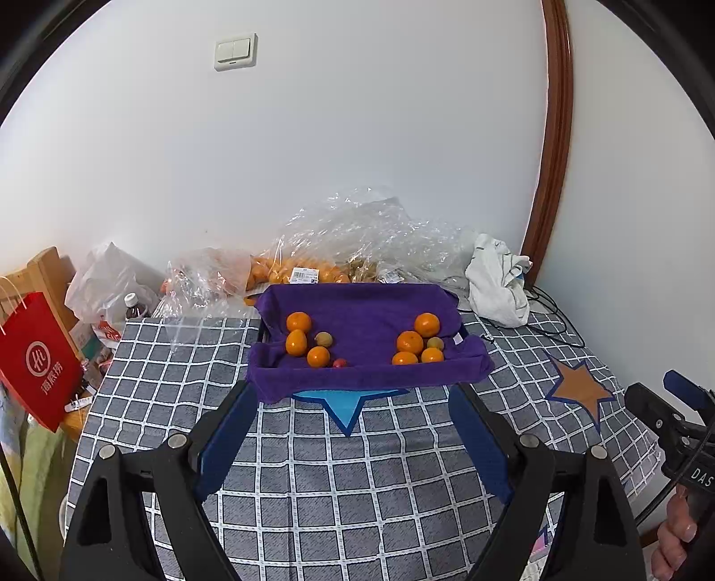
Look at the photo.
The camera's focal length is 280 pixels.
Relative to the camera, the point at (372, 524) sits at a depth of 21.4 cm.
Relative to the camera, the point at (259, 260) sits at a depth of 57.6 cm.
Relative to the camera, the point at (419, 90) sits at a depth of 44.4 cm.
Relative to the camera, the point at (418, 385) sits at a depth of 37.0 cm.
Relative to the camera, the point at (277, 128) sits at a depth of 46.1 cm.
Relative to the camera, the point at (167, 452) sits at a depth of 6.1 cm.
